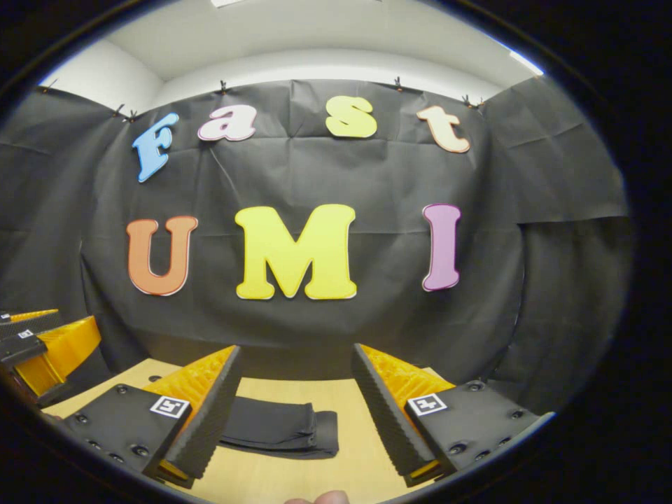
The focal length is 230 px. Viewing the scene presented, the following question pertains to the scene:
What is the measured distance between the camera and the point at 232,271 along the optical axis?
46.2cm

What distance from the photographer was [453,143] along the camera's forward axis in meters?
0.539

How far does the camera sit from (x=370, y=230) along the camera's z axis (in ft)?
1.610

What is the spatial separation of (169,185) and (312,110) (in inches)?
17.36

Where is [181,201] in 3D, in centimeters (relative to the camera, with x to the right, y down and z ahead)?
(-37.3, -14.8, 44.3)

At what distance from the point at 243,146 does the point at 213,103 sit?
0.751 ft

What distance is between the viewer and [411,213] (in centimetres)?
50.4

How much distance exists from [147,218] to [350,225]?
516mm

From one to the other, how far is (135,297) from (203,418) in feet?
1.971

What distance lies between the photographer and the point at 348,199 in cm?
48.8

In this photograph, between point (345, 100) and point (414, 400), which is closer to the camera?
point (414, 400)

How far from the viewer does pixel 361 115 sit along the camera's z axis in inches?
19.89

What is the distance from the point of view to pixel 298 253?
46.9cm

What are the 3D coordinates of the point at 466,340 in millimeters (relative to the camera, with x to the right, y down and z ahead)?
(415, 294, 553)

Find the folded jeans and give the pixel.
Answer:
(279, 428)

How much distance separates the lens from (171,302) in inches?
17.21

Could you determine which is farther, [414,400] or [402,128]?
[402,128]
